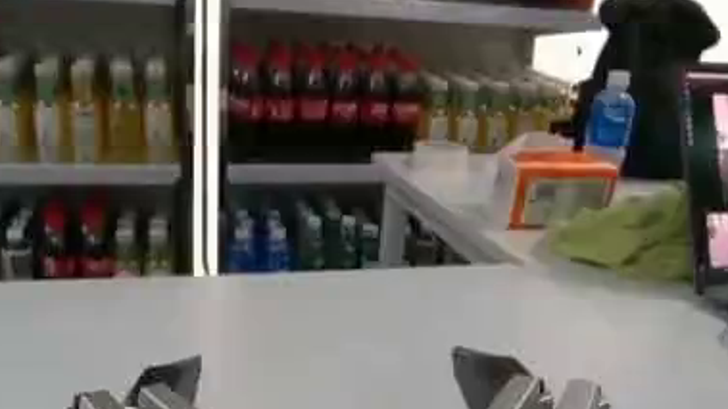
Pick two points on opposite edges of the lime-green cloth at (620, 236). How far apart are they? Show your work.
True size ≈ 8.5 cm
Edge pixels: (620, 200), (620, 273)
Size in the image = 273 − 200 = 73 px
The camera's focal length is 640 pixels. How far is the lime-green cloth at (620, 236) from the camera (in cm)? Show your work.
Distance from the camera = focal length × true size ÷ size in the image = 640 × 8.5 ÷ 73 = 74.5 cm
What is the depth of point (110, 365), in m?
0.464
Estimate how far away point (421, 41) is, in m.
1.716
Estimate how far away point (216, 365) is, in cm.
47.4
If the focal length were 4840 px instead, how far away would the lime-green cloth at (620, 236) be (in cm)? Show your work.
Distance from the camera = focal length × true size ÷ size in the image = 4840 × 8.5 ÷ 73 = 563.6 cm
